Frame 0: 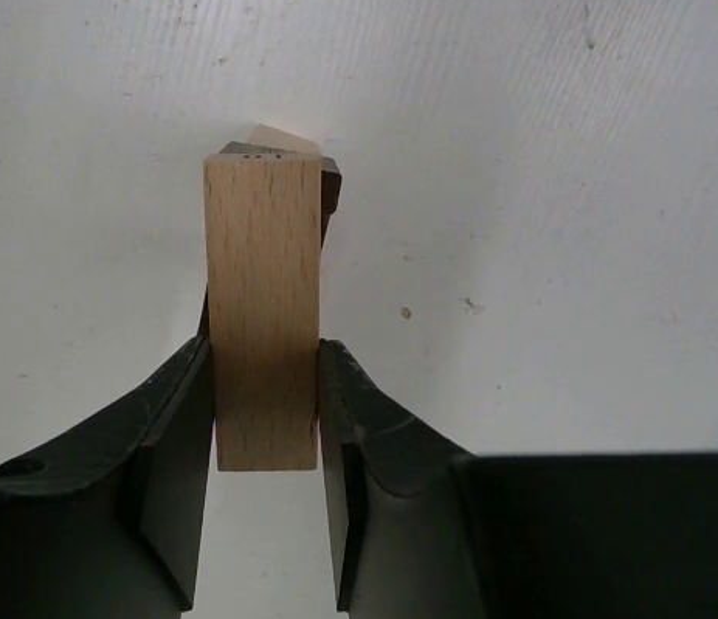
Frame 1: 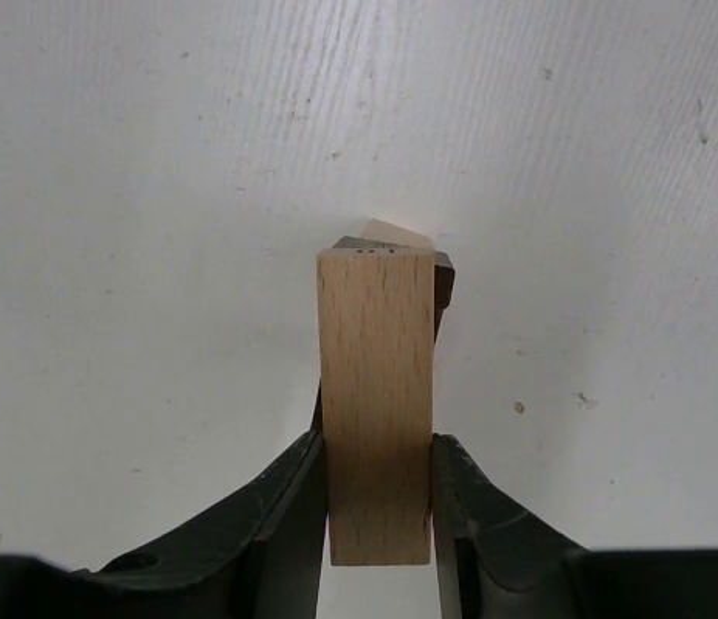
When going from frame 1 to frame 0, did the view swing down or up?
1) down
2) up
1
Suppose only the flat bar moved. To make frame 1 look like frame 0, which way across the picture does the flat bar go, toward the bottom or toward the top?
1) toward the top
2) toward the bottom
1
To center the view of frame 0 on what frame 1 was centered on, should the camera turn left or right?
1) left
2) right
1
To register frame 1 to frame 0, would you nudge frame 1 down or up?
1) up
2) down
1
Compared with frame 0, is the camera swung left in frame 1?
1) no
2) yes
2
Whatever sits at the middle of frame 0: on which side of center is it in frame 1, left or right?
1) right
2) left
1
